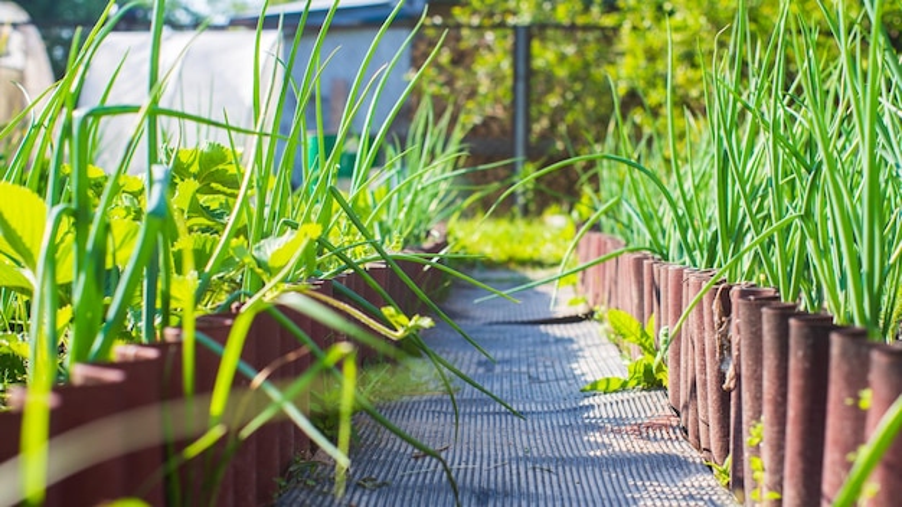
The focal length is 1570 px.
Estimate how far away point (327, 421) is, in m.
2.151
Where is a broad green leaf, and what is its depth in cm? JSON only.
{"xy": [630, 382], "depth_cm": 235.0}
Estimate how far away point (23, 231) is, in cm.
190.2
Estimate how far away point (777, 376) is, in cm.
191.4
